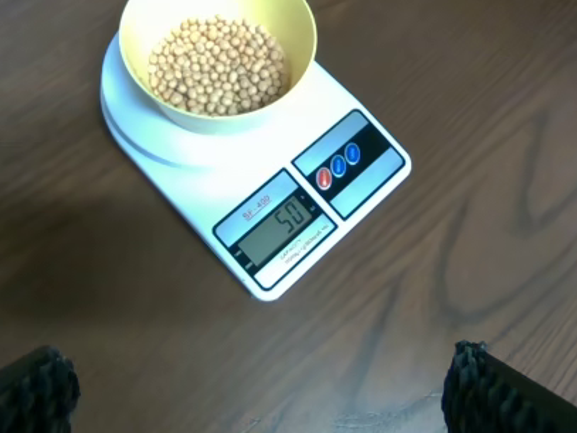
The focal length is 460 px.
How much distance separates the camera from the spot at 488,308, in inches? 13.0 in
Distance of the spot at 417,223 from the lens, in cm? 34.5 cm
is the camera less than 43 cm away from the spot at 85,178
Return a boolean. True
